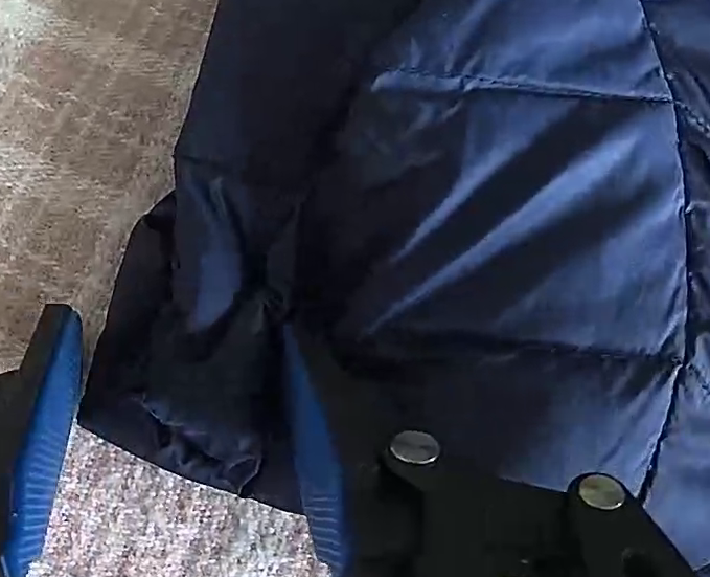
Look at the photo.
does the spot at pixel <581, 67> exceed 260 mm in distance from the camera No.
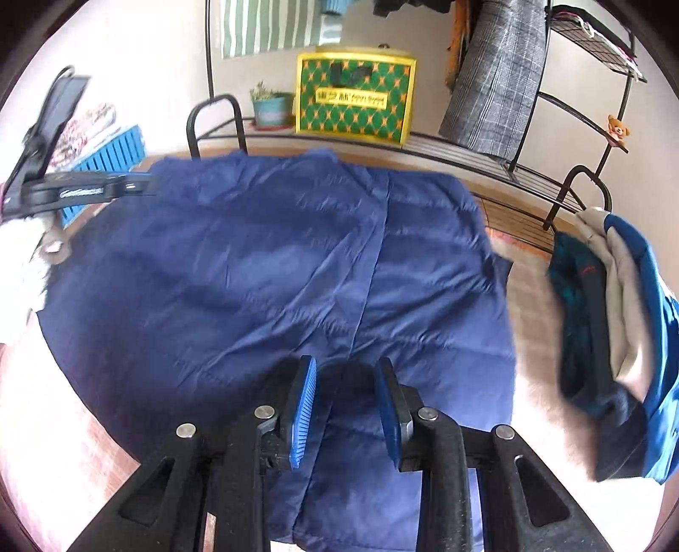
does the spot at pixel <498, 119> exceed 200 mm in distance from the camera Yes.
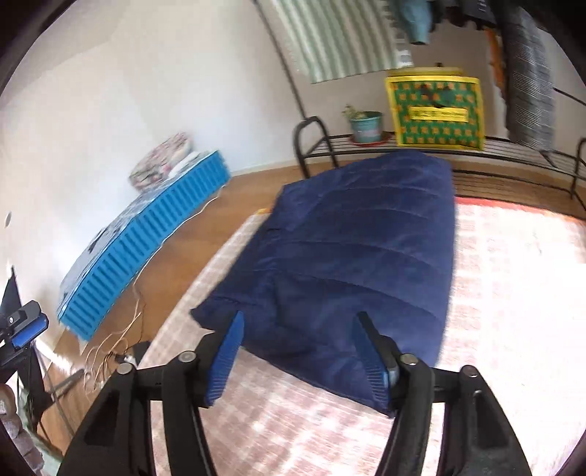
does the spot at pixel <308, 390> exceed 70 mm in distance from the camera Yes.
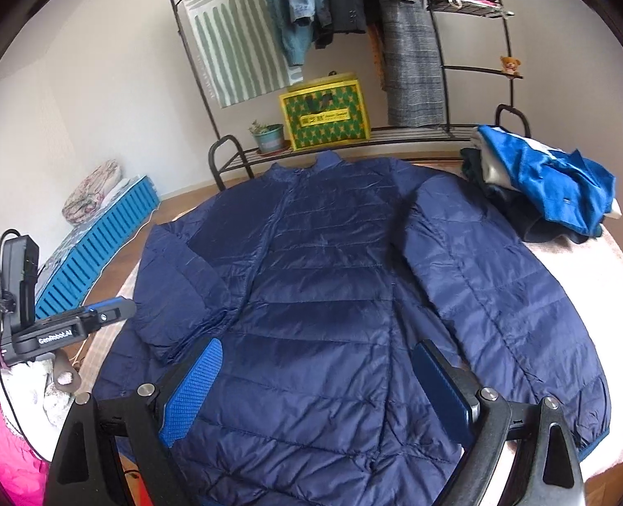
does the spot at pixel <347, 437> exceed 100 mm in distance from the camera Yes.
